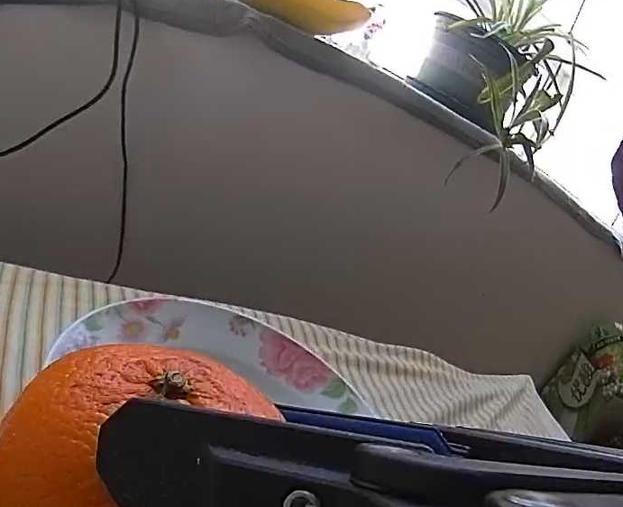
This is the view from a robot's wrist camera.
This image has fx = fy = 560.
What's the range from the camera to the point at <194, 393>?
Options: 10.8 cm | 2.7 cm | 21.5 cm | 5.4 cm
10.8 cm
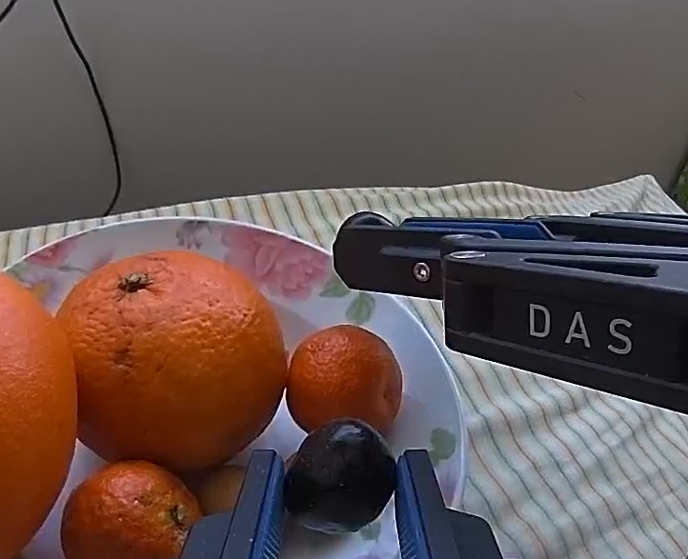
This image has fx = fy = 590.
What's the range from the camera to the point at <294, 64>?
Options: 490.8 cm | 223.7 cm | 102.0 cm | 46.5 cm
46.5 cm
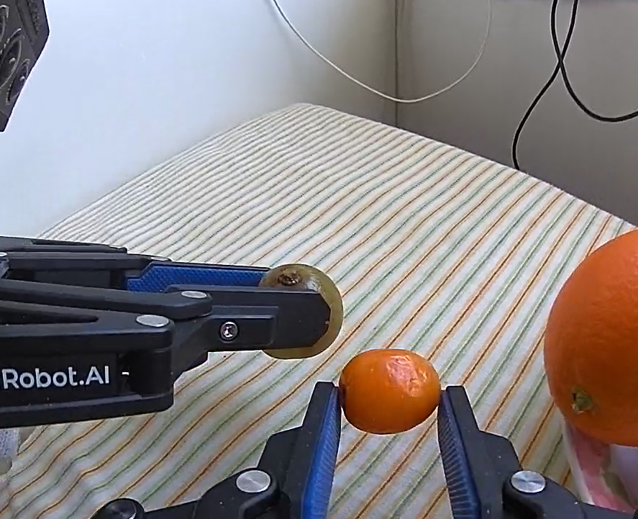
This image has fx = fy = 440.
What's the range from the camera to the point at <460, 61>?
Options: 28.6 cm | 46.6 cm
46.6 cm
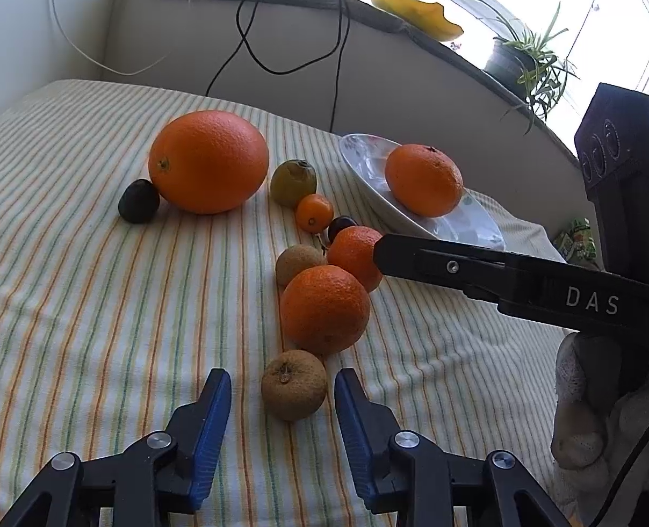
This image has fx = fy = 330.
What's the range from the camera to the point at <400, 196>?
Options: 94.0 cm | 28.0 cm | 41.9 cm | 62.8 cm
28.0 cm
